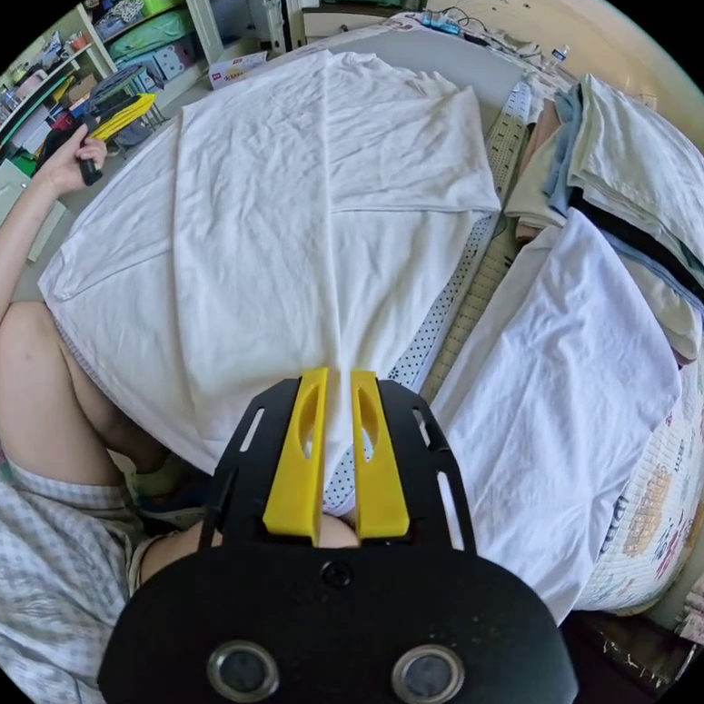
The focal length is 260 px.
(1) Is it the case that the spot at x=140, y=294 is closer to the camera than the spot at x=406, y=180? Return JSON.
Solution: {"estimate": true}
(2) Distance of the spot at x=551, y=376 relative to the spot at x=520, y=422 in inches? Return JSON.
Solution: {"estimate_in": 2.3}
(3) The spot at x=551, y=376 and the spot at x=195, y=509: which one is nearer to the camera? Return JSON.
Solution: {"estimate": "spot at x=551, y=376"}
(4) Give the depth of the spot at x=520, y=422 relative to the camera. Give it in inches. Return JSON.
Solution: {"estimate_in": 8.3}
